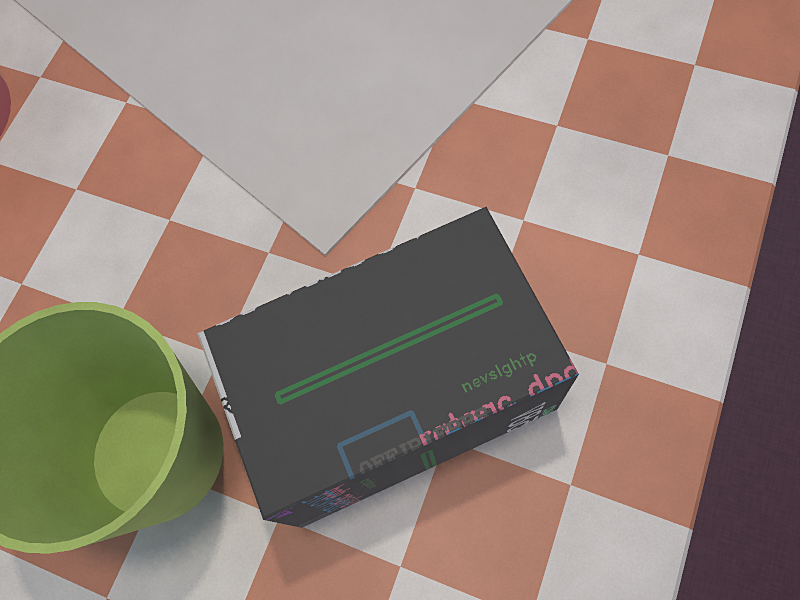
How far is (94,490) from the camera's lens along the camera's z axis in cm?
30.4

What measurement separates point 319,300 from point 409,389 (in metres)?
0.05

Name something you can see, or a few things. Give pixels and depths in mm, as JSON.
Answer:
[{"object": "box", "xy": [385, 370], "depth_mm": 255}]

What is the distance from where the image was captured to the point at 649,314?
319mm

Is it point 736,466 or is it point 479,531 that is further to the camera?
point 736,466

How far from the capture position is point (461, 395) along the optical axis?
25.0 centimetres

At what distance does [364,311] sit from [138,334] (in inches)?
3.28

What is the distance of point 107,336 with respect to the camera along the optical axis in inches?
10.77

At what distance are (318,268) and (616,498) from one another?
0.545 feet

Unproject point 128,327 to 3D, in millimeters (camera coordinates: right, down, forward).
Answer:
(-98, 10, 261)

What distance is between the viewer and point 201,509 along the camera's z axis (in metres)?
0.31

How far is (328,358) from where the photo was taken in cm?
25.8

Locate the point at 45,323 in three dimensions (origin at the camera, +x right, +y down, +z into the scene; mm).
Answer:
(-128, 8, 259)

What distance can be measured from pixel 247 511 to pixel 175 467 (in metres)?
0.07

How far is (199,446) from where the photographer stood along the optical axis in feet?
0.86

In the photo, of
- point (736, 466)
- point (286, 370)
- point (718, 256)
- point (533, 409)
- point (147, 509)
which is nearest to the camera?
point (147, 509)

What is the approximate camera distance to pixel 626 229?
334 millimetres
